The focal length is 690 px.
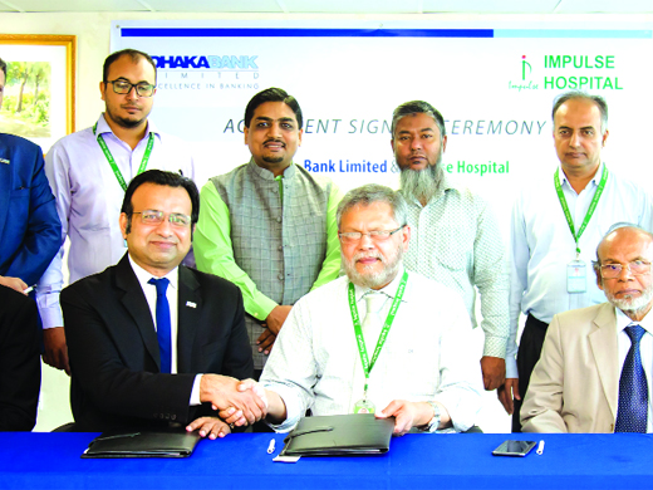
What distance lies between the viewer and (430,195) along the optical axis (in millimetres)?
3161

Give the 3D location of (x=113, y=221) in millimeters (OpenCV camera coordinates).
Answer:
(-1020, -112, 3406)

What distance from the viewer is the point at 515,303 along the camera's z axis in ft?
11.0

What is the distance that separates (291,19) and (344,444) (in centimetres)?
382

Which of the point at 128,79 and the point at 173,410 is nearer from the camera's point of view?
the point at 173,410

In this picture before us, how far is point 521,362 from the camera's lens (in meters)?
3.25

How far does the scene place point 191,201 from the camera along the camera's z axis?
260 cm

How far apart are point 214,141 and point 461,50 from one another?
1853mm

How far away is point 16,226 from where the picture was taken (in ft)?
10.5

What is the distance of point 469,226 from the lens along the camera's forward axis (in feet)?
10.4

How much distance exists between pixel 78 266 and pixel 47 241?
0.25 m

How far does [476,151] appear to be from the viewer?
15.7 ft

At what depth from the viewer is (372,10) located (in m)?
4.77

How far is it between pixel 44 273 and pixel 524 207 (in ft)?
7.69

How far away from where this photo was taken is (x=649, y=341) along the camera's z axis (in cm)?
236

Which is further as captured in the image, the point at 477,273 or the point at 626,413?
the point at 477,273

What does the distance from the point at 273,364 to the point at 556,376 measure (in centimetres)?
103

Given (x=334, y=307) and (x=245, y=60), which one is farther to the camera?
(x=245, y=60)

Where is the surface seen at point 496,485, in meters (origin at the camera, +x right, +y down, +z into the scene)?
(0.37, 0.53, 1.49)

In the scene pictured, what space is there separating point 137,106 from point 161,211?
109 cm

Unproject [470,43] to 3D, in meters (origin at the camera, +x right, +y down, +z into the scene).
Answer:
(1.01, -1.41, 4.75)

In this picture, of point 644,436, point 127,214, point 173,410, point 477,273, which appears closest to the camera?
point 644,436

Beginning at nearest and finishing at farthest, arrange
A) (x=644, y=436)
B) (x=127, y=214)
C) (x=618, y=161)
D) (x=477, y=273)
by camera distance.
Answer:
(x=644, y=436) < (x=127, y=214) < (x=477, y=273) < (x=618, y=161)
